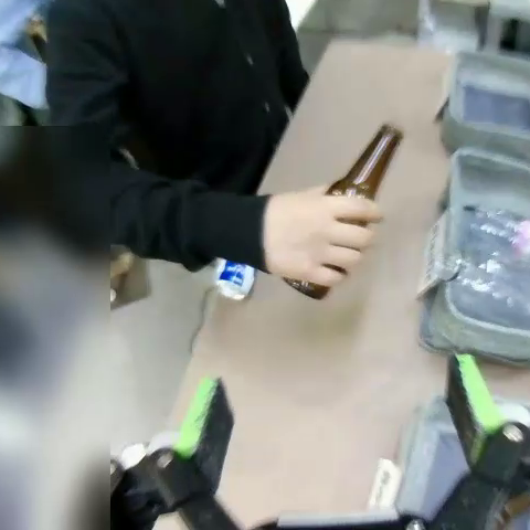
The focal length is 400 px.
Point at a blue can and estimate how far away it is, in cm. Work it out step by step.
Location: (233, 278)
Endpoints: (216, 276), (253, 285)
Size in pixels = sqrt((253 - 216)**2 + (285 - 276)**2) = 38 px
Real size ~ 5.6 cm
Distance from the camera = focal length * real size / size in pixels = 400 * 5.6 / 38 = 58.9 cm
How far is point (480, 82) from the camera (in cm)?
78.0
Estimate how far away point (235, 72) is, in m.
0.607
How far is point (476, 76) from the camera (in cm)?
78.0
